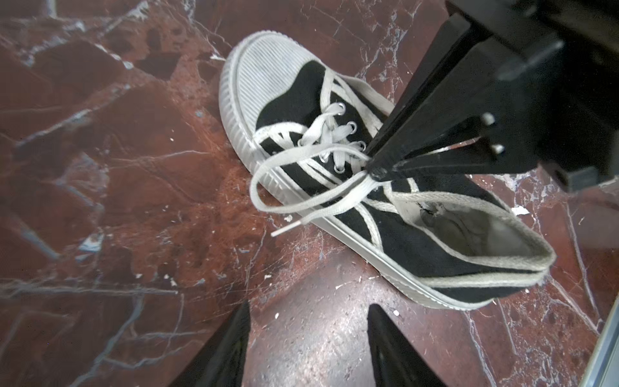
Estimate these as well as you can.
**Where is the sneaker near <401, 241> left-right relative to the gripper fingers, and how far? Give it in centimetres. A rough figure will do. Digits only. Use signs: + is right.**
6

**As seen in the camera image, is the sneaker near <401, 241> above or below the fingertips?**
above

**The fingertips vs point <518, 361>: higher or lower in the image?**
higher

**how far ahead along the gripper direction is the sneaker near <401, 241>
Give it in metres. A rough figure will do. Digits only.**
0.04

